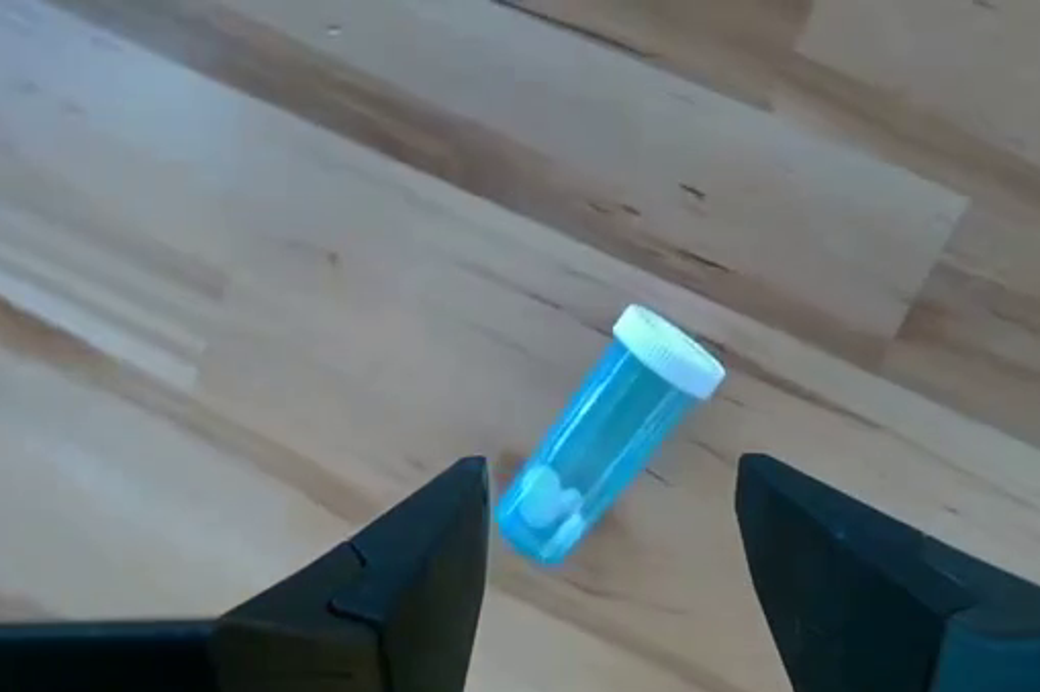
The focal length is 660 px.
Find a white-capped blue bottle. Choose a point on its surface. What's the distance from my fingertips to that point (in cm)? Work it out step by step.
Where the fingertips would meet: at (624, 479), depth ~ 10.9 cm
White-capped blue bottle: at (654, 376), depth ~ 14.9 cm
Ahead = object depth - fingertip depth = 14.9 - 10.9 = 4.0 cm
Right of the fingertips ~ 1.1 cm
Down from the fingertips ~ -1.6 cm
Total distance = sqrt(ahead**2 + right**2 + down**2) = sqrt(4.0**2 + 1.1**2 + (-1.6)**2) = 4.4 cm
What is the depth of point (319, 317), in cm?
18.0
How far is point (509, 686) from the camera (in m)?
0.18
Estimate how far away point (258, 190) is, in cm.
17.8
